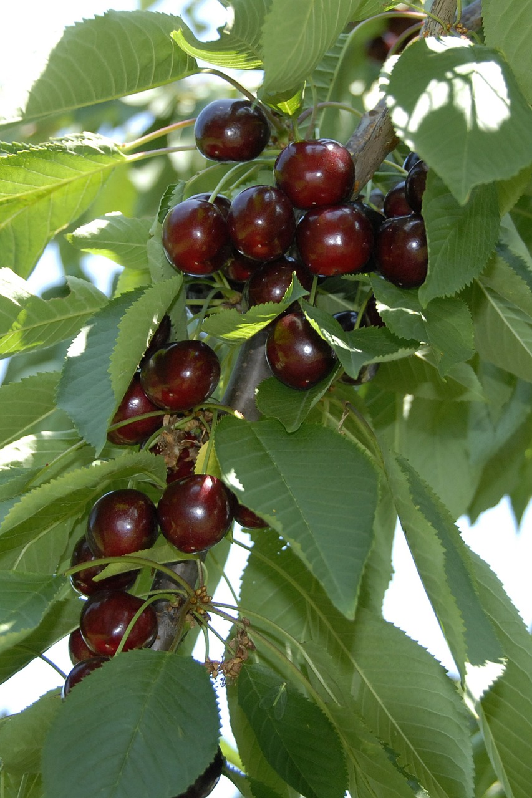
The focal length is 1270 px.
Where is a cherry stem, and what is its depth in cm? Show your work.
Pixel: (156, 134)
Edge pixels: (120, 148), (195, 119)
Span in the image = sqrt((195 - 120)^2 + (148 - 119)^2) = 80 px
Actual span: about 3.1 cm
Distance from the camera = focal length * actual span / span in the image = 1270 * 3.1 / 80 = 49.2 cm
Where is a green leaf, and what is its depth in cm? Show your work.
Pixel: (307, 495)
Edge pixels: (233, 418), (363, 568)
Span in the image = sqrt((363 - 233)^2 + (568 - 418)^2) = 198 px
Actual span: about 5.5 cm
Distance from the camera = focal length * actual span / span in the image = 1270 * 5.5 / 198 = 35.3 cm
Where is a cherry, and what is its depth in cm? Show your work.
Pixel: (195, 512)
Edge pixels: (176, 547), (215, 476)
Span in the image = sqrt((215 - 176)^2 + (547 - 476)^2) = 81 px
Actual span: about 2.4 cm
Distance from the camera = focal length * actual span / span in the image = 1270 * 2.4 / 81 = 37.6 cm
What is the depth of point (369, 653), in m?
0.43
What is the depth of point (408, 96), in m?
0.35
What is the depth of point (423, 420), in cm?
58.9
